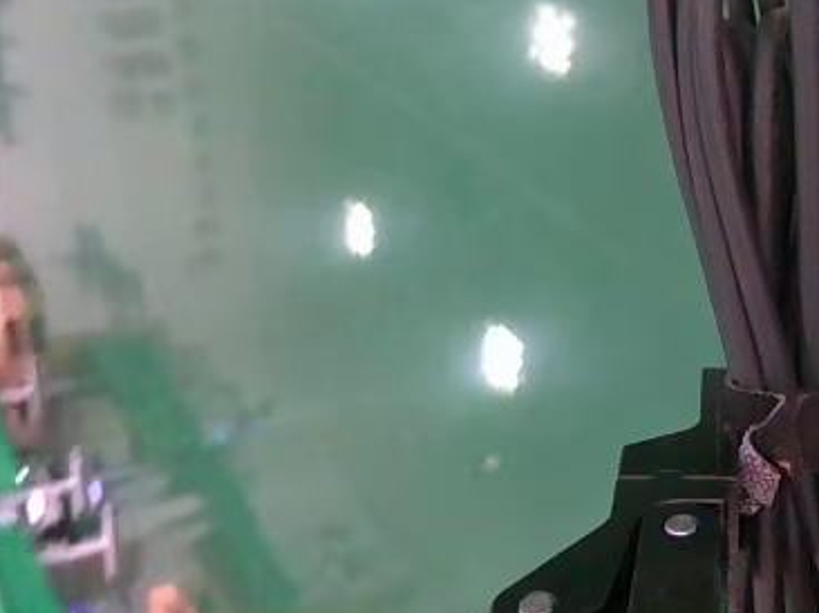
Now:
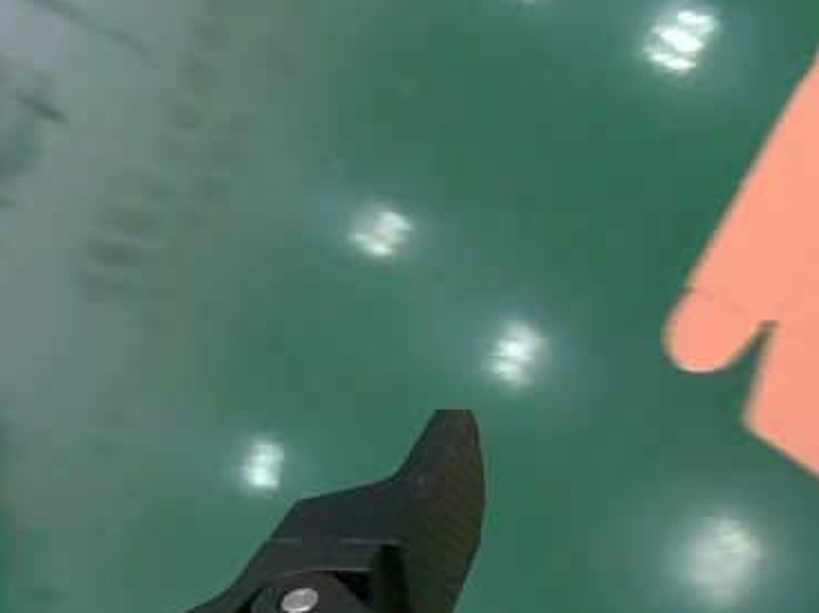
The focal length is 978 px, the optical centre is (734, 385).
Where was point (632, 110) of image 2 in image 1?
out of view
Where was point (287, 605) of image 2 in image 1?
on the gripper
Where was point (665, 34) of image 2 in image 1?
out of view
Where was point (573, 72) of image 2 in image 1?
out of view
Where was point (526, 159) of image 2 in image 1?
out of view
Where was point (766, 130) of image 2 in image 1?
out of view
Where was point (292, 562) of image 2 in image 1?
on the gripper
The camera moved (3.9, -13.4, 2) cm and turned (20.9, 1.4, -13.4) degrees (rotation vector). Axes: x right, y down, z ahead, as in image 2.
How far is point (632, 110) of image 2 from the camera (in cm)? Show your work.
Match in image 1: out of view, so can't triangulate
Depth by eye ≈ 66.2 cm
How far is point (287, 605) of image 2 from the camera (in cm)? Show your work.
Match in image 1: it moves with the camera, so can't triangulate
Depth by eye ≈ 10.5 cm
